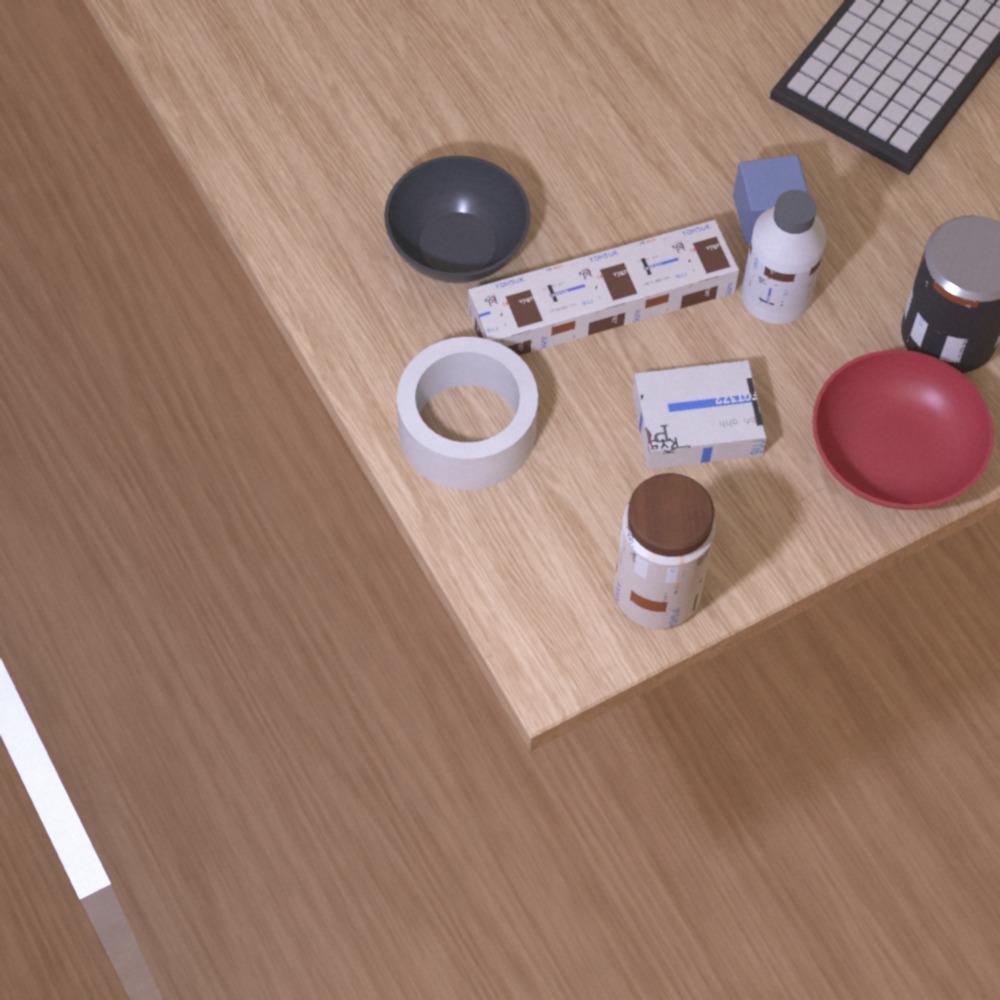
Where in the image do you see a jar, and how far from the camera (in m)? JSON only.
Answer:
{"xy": [664, 550], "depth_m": 1.474}

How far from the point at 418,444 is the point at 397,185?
22.8 cm

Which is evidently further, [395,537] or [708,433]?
[395,537]

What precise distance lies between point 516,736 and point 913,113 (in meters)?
0.828

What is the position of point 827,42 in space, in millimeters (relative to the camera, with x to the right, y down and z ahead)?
(266, -371, 1812)

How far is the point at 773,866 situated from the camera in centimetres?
224.8

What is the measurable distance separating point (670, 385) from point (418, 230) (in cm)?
24.2

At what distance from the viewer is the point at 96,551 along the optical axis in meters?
2.401

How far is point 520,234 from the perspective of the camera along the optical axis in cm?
170.4

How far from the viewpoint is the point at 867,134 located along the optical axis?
69.72 inches

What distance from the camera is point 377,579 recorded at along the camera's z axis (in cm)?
239.0

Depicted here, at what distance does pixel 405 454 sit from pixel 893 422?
363mm

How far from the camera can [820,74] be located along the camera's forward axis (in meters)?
1.794

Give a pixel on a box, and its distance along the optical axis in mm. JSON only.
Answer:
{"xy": [698, 414], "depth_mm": 1632}

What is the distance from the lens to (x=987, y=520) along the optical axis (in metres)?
2.434

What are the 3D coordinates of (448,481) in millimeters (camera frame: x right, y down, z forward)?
(-38, -13, 1626)

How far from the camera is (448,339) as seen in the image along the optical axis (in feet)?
5.371

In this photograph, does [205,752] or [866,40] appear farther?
[205,752]

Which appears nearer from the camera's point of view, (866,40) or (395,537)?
(866,40)
